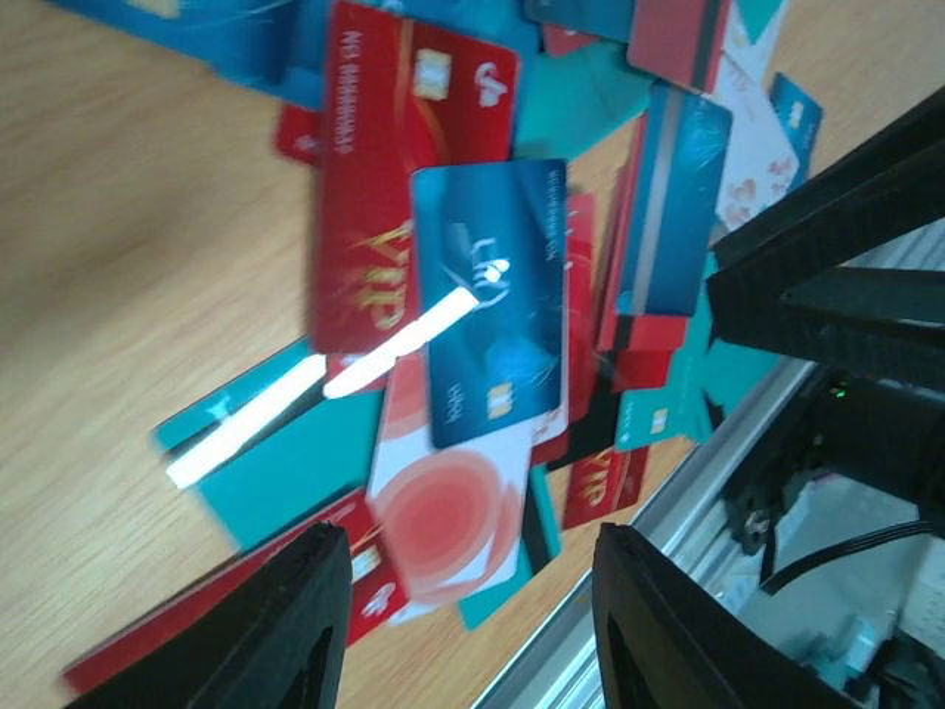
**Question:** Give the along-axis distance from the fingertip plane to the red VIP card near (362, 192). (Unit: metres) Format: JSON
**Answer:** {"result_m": 0.08}

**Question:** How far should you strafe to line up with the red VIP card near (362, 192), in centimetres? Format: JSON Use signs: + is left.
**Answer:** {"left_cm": 3}

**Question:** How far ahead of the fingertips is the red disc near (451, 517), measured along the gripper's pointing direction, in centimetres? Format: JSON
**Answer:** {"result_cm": 8}

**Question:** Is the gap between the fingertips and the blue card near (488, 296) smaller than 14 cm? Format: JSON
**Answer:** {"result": true}

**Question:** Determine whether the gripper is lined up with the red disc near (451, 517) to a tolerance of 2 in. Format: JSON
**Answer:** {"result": false}

